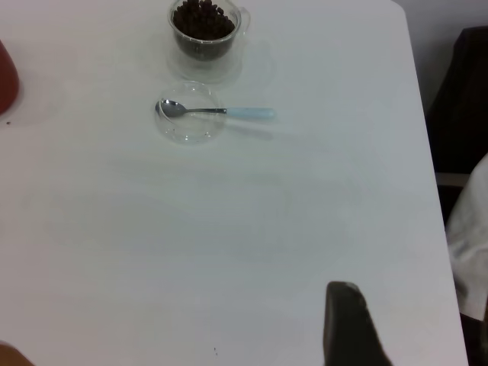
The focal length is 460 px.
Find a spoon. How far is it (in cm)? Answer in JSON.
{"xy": [171, 108], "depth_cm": 56.4}
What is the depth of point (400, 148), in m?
0.582
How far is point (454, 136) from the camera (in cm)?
100.5
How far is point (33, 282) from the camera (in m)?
0.448
